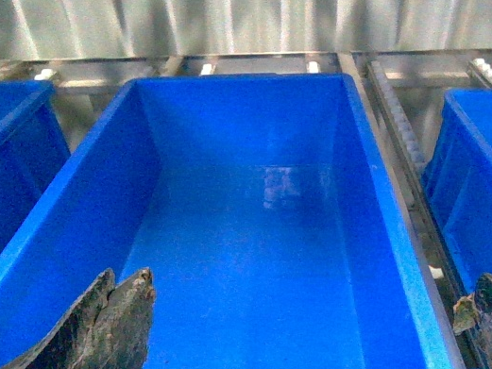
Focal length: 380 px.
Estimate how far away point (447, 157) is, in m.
0.543
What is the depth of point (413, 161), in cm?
66.5
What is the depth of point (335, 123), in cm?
67.8
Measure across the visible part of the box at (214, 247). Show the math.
Real span: about 35.7 cm
Endpoints: (1, 254), (411, 242)
Span in the image = sqrt((411 - 1)^2 + (254 - 242)^2) = 410 px
